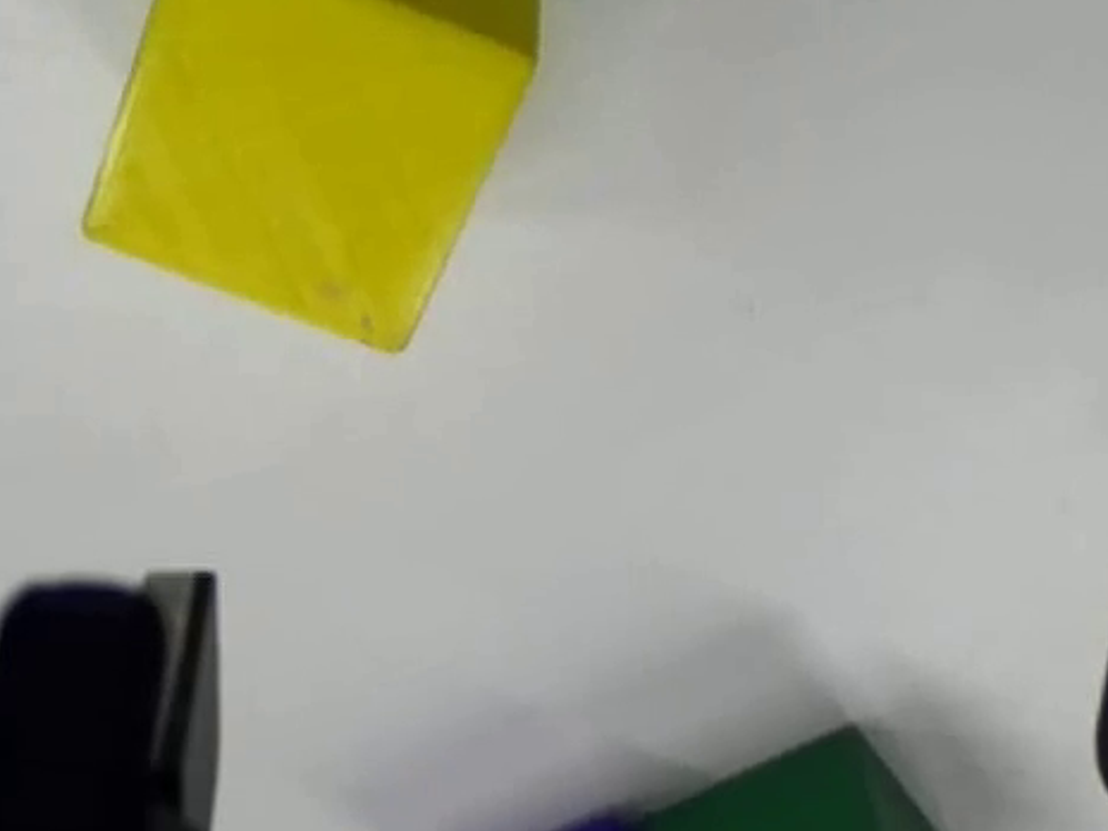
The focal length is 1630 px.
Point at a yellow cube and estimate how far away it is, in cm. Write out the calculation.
Pixel: (345, 20)
Endpoints: (147, 29), (489, 165)
Size in pixels = √((489 - 147)² + (165 - 29)²) = 368 px
True size ≈ 4.9 cm
Distance from the camera = focal length × true size / size in pixels = 1630 × 4.9 / 368 = 21.7 cm
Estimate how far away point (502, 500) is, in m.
0.308
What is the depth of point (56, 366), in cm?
30.4
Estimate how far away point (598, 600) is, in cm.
31.8
